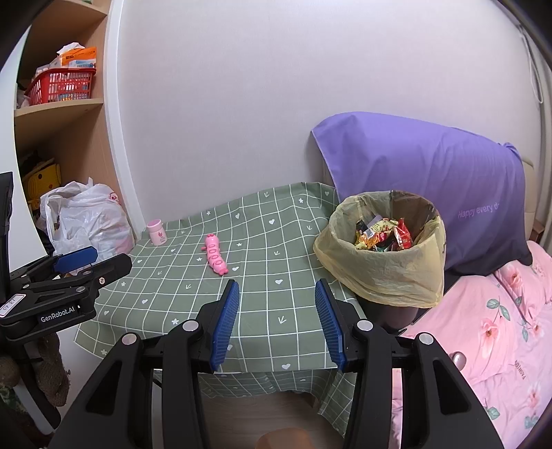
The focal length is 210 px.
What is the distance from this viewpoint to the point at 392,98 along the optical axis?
492 millimetres

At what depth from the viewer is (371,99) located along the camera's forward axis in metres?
0.50

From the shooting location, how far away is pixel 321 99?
1.658ft

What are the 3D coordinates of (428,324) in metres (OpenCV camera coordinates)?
(0.385, 0.232, 0.399)

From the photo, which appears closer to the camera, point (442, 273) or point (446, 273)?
point (442, 273)

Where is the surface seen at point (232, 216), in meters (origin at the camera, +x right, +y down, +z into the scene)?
(-0.127, -0.049, 0.610)

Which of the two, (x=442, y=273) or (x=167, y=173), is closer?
(x=442, y=273)

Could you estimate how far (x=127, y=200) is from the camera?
0.57m

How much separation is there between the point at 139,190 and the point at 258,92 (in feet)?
1.61

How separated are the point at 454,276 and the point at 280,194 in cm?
64.2

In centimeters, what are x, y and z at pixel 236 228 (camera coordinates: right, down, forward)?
(-10.9, -1.1, 59.3)

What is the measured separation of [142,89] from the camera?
17.37 inches

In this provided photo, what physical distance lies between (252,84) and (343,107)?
26.5 centimetres

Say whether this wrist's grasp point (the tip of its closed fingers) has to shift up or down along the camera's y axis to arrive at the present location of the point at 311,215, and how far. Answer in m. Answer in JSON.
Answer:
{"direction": "up", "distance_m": 0.081}

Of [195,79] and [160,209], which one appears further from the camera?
[160,209]

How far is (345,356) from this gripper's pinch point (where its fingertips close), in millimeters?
69

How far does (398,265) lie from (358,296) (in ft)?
0.38

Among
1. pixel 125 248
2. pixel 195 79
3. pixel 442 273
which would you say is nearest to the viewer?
pixel 442 273

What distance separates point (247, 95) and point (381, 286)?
1.823 ft

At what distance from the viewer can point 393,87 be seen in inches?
18.62

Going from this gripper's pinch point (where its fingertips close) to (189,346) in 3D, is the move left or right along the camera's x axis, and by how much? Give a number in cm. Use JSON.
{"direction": "left", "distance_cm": 3.4}

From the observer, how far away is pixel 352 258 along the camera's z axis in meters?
0.32

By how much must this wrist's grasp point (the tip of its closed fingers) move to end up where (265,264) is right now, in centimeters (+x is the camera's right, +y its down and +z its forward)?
(-2.4, 3.4, 34.1)

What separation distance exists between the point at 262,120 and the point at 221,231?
33.7 centimetres

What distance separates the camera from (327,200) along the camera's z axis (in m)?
0.58

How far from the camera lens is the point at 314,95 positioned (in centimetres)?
49.8

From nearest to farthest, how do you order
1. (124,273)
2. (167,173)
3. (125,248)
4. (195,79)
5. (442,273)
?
(124,273), (442,273), (195,79), (125,248), (167,173)
